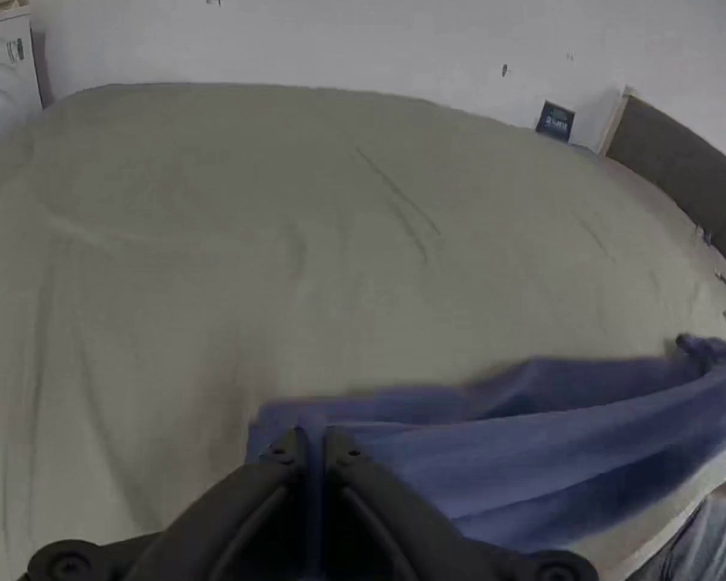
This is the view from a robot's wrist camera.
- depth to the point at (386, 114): 0.752 m
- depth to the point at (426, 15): 0.843 m
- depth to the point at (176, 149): 0.429 m
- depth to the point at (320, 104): 0.728 m
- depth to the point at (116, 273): 0.246 m
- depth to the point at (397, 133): 0.639 m
